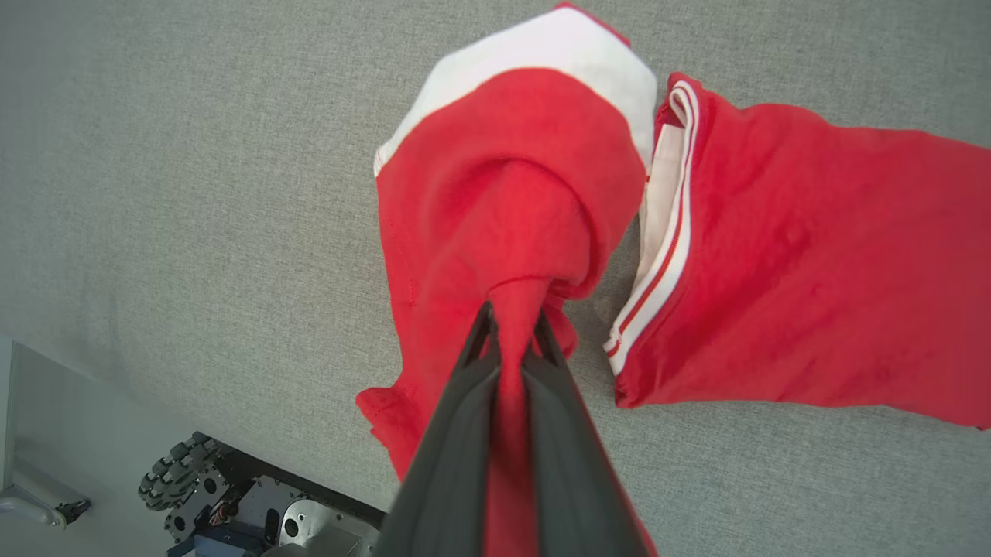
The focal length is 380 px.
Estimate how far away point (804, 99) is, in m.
0.201
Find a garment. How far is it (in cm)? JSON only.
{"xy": [810, 302], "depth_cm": 19.3}
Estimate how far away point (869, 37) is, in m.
0.196
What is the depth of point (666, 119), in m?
0.208
